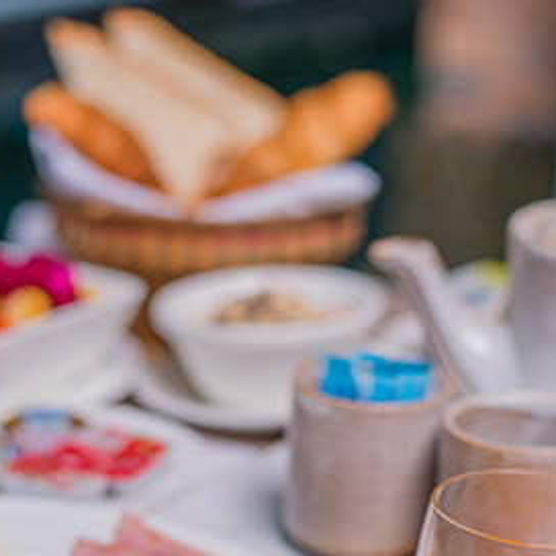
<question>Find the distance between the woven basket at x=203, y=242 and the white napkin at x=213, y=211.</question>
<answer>Somewhere around 0.03 m.</answer>
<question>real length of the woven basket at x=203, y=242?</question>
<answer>Best guess, 0.18 m.</answer>
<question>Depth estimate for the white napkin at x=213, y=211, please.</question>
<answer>It's roughly 1.25 m from the lens.</answer>
